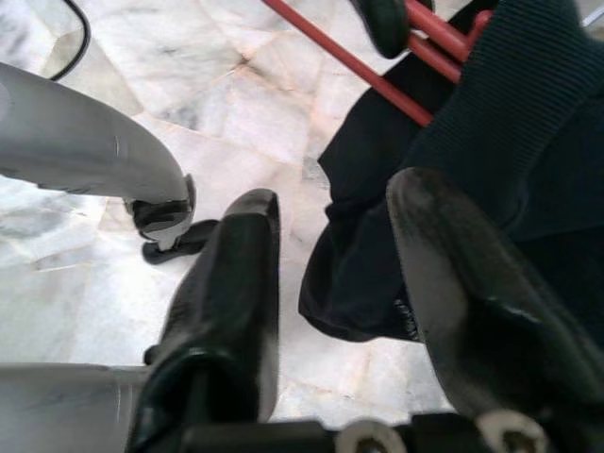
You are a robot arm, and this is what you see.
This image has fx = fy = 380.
Pixel x=159, y=212 is at a depth of 477 millimeters.
Measured from the camera, pixel x=213, y=53 is 1043 millimeters away.
The real-world distance between pixel x=372, y=363 and pixel x=86, y=400 is approximately 660 millimeters.
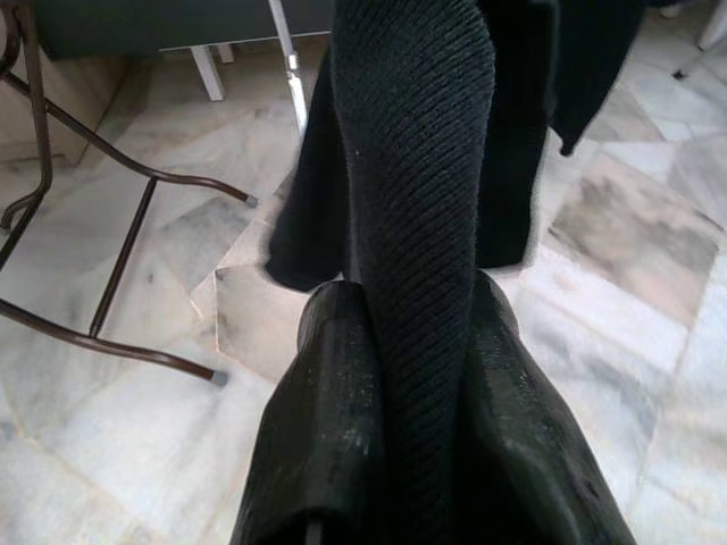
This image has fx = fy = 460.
Pixel x=230, y=476 is at a depth of 723 millimeters.
Measured from the camera, pixel x=58, y=355 is 881 millimeters away.
The real-world distance between pixel x=58, y=355 and pixel x=143, y=451 is approximately 291 millimeters.
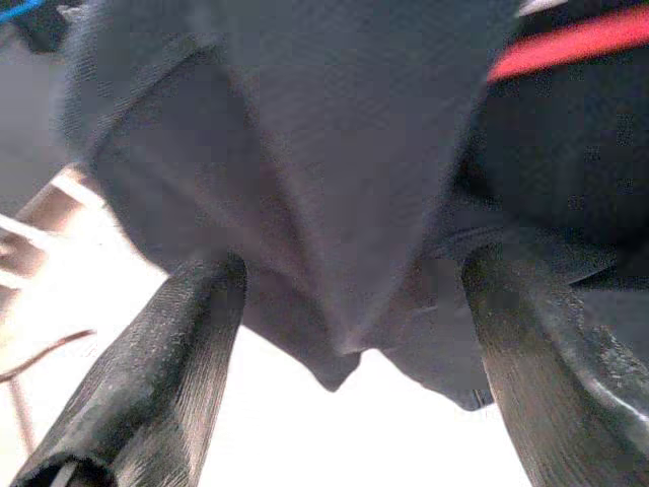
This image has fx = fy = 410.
Pixel x=506, y=308 is at a depth of 78 millimeters.
Measured from the camera, pixel x=119, y=344 is 65 millimeters away.
The real-world distance between pixel x=221, y=354 and pixel x=275, y=436 is approximately 846 millimeters.
